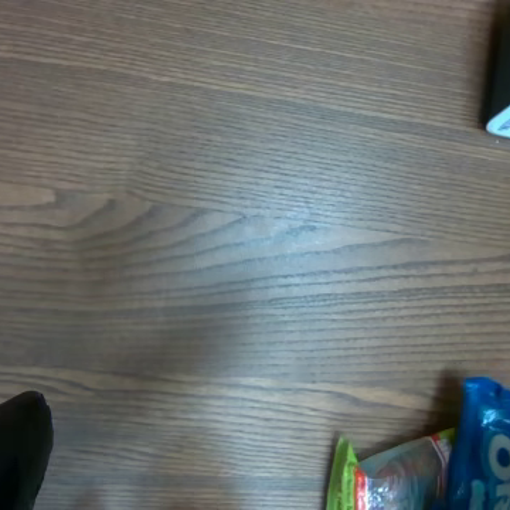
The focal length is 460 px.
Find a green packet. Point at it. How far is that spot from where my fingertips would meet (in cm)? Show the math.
Where the fingertips would meet: pixel (282, 419), depth ≈ 9.5 cm
Green packet: pixel (393, 482), depth ≈ 34.7 cm
Forward = object depth − fingertip depth = 34.7 − 9.5 = 25.2 cm
Right of the fingertips ≈ 8.1 cm
Down from the fingertips ≈ 13.8 cm
Straight-line distance = √(forward² + right² + down²) = √(25.2² + 8.1² + 13.8²) = 29.9 cm
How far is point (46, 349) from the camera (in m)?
0.32
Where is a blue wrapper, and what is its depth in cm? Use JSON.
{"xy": [500, 415], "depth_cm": 31.1}
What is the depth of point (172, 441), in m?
0.33
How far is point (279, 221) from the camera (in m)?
0.35
